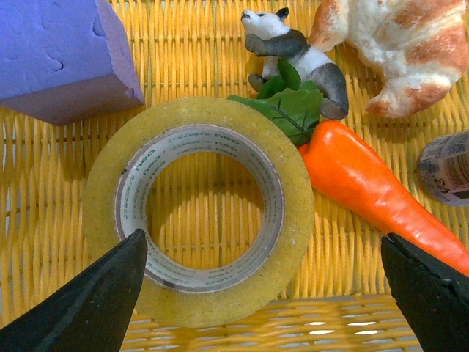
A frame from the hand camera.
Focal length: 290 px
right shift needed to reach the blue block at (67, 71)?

nope

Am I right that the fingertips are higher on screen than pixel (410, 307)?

yep

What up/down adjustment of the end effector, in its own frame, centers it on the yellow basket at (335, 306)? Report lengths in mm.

85 millimetres down

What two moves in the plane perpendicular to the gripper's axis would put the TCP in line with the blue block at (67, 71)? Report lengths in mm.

87 millimetres left; 46 millimetres up

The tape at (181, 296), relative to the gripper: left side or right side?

left

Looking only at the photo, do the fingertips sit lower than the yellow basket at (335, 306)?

nope

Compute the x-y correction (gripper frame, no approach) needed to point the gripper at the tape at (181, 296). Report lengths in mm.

33 millimetres left; 42 millimetres down

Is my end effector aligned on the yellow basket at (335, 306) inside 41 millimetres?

nope

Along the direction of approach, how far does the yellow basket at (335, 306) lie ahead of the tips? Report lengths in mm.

approximately 37 millimetres

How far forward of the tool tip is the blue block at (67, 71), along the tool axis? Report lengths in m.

approximately 0.065 metres

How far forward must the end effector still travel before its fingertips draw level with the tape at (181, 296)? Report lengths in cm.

approximately 1.0 centimetres

